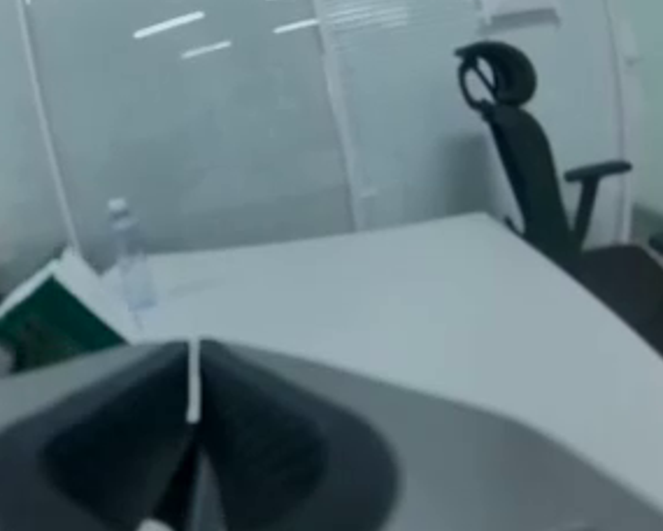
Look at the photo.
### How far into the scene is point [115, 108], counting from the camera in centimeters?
Depth: 94 centimetres.

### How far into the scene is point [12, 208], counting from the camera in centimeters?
Depth: 105 centimetres.

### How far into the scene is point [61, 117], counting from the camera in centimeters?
Depth: 92 centimetres.

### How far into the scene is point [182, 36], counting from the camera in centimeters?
Depth: 88 centimetres.

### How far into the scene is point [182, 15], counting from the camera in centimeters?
Depth: 85 centimetres.

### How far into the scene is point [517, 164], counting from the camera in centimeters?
Depth: 90 centimetres.

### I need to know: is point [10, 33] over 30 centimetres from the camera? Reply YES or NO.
YES.

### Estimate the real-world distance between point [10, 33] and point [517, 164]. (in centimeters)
About 179 centimetres, straight-line.

